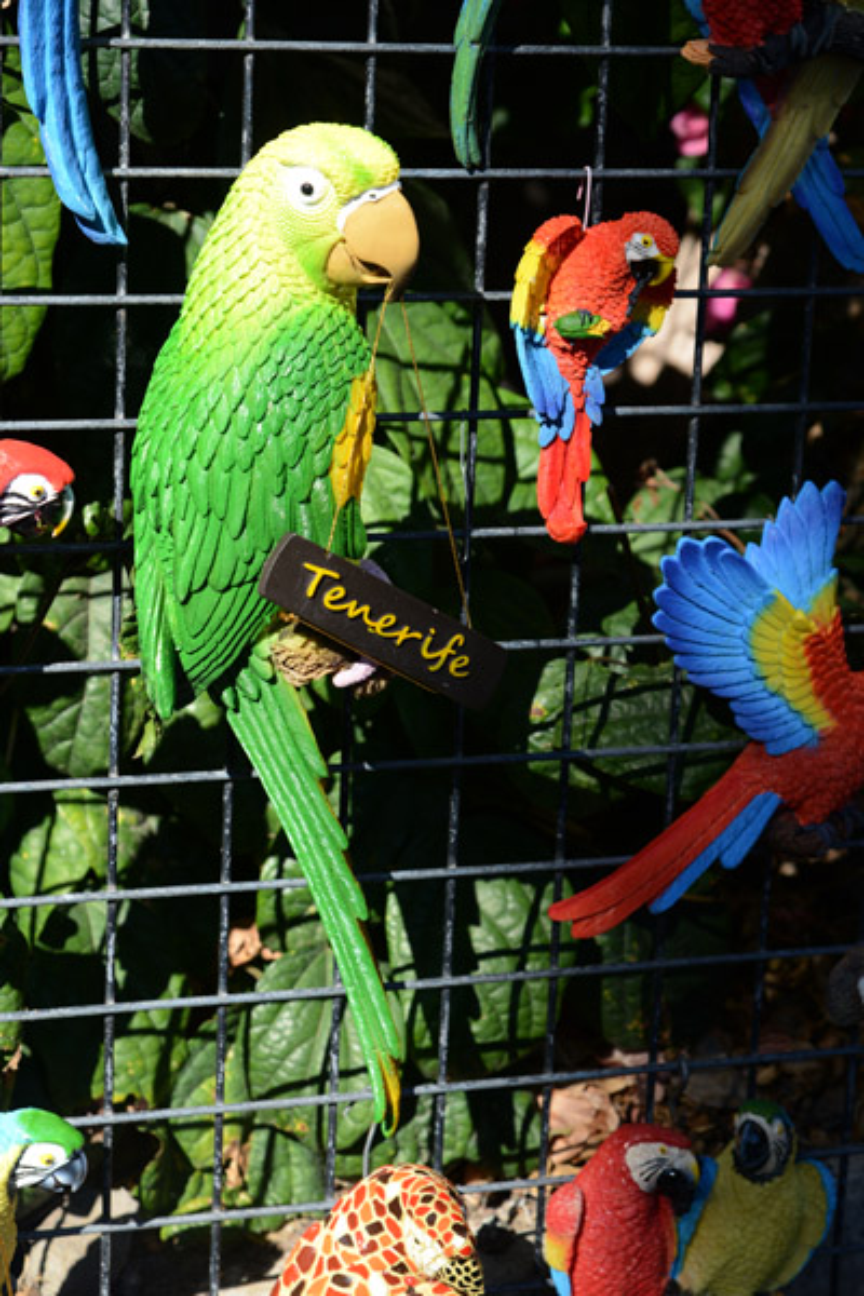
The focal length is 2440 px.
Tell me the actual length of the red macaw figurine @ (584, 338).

My estimate is 5.1 inches.

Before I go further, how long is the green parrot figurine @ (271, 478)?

I'd say 14.8 inches.

